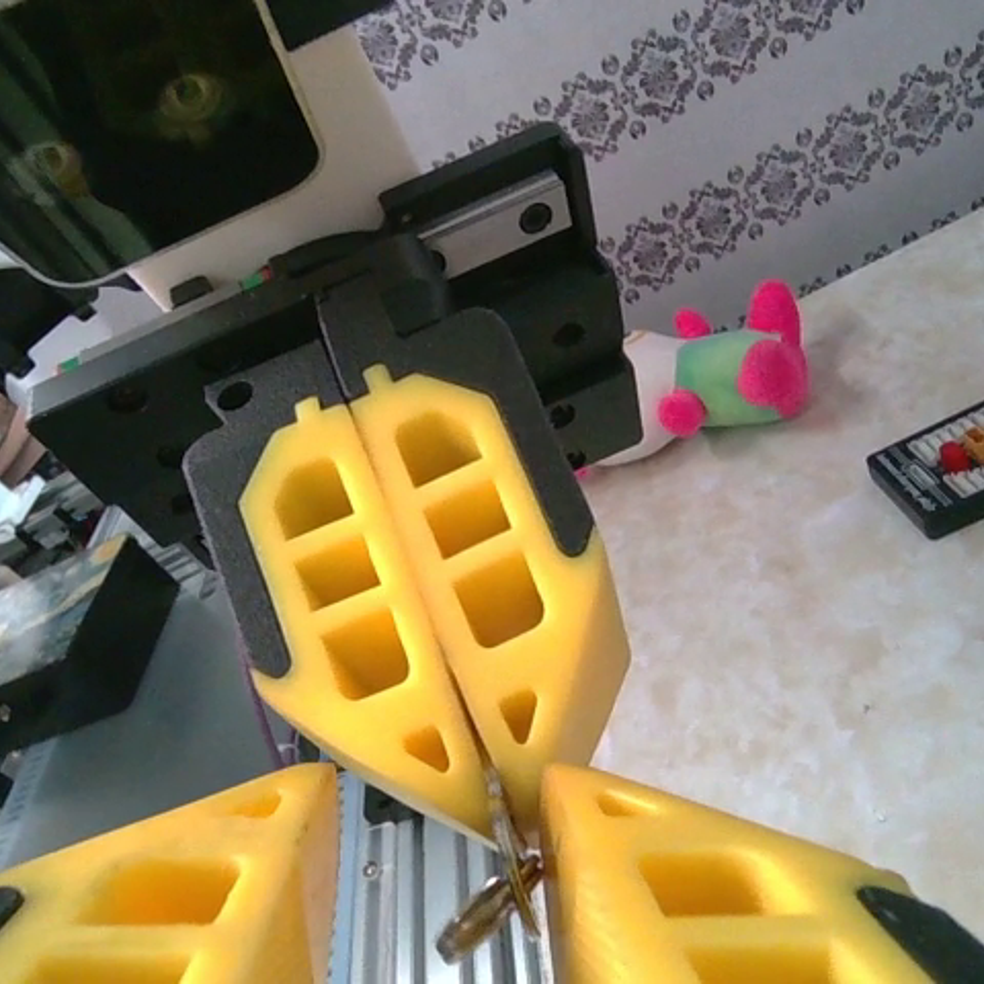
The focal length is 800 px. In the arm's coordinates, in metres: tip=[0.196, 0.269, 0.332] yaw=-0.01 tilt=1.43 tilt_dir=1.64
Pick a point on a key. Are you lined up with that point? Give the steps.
Key: at (501, 892)
Spot straight below the gripper: (466, 815)
Error right in the image ≈ 0.003 m
Error up in the image ≈ -0.010 m
Image right, in the arm's axes = (cos(yaw), sin(yaw)) = (cos(-0.01), sin(-0.01)) = (1.000, -0.010)
Image up, in the arm's axes = (-sin(yaw), cos(yaw)) = (0.010, 1.000)
Move = error right * image right + error up * image up = 0.003 * (1.000, -0.010) + (-0.010) * (0.010, 1.000) = (0.003, -0.010) m
New position = tip + move = (0.196, 0.269) + (0.003, -0.010) = (0.199, 0.259) m
Distance to move = sqrt(0.003^2 + (-0.010)^2) = 0.010 m
Lined up (within 0.02 m)? 0.010 < 0.02, so yes
